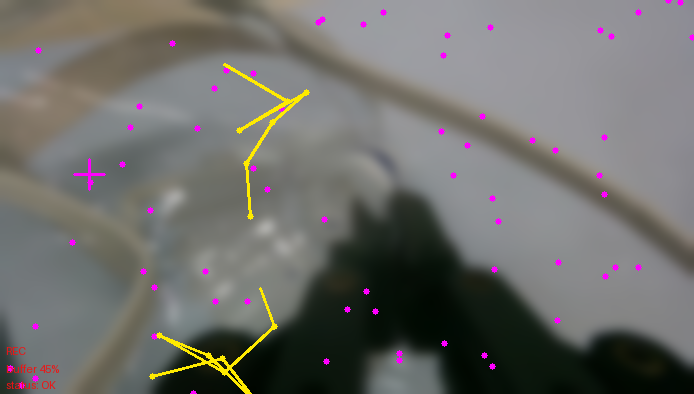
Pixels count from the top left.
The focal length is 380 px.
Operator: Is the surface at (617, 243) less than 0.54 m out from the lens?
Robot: yes
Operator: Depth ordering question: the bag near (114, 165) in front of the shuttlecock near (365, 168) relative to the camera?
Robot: no
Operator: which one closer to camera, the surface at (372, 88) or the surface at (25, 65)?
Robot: the surface at (372, 88)
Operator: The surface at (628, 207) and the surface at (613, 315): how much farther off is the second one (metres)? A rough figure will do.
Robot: roughly 0.22 m
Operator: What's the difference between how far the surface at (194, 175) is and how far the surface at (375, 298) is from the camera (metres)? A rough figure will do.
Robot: roughly 0.19 m
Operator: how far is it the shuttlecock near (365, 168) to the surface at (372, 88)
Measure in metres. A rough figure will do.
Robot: roughly 0.03 m
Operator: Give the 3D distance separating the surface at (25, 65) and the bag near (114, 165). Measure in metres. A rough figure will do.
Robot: roughly 0.10 m
